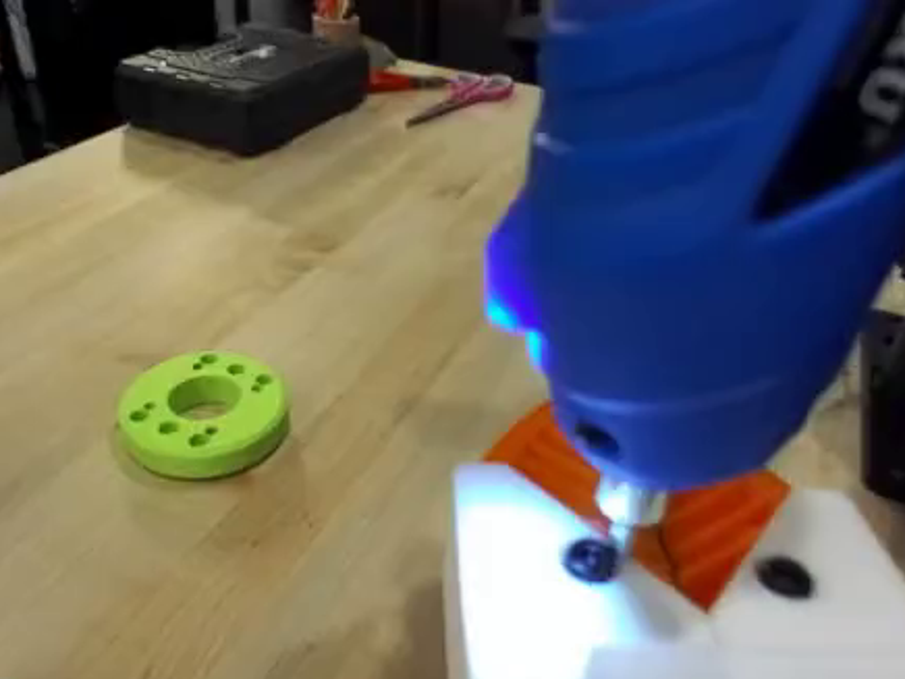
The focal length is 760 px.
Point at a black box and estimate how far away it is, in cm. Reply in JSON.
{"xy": [233, 94], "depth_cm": 69.3}
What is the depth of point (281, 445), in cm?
41.1
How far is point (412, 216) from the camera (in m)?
0.642
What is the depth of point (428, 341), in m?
0.497
